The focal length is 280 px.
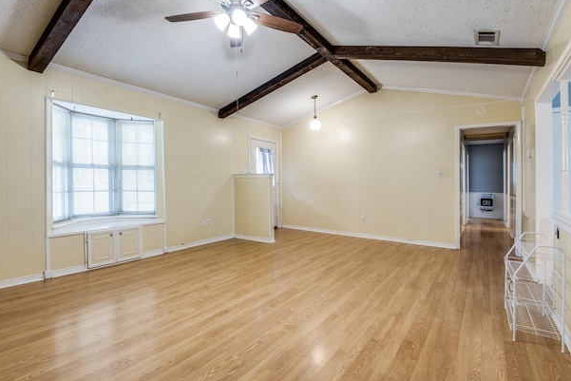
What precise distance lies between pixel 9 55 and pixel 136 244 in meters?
2.82

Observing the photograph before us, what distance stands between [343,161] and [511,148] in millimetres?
3643

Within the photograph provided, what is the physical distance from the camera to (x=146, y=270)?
388 cm

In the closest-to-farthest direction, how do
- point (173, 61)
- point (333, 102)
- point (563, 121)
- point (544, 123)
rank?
point (563, 121)
point (544, 123)
point (173, 61)
point (333, 102)

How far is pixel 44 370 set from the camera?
1.80 meters

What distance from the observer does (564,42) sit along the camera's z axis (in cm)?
230

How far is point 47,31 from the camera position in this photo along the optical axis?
9.48 feet

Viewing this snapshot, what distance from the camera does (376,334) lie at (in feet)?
7.30

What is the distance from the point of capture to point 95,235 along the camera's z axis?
3935 mm

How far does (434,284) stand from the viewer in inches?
130

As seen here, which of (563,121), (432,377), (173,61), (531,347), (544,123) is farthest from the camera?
(173,61)

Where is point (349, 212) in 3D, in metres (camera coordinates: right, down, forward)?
(1.40, 0.48, 6.18)

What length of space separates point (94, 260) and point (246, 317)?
274 centimetres

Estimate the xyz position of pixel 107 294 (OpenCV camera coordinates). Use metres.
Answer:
(-1.94, 1.13, 3.05)

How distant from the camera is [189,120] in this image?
5191mm

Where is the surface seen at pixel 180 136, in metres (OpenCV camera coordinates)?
(-1.90, -0.98, 5.03)

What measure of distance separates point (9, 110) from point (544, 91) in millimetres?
5903

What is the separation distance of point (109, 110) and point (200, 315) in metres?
3.36

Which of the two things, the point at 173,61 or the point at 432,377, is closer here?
the point at 432,377

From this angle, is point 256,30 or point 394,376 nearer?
point 394,376

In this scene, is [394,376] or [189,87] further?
[189,87]

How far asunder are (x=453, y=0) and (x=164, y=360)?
370 cm

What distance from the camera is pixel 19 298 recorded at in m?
2.91
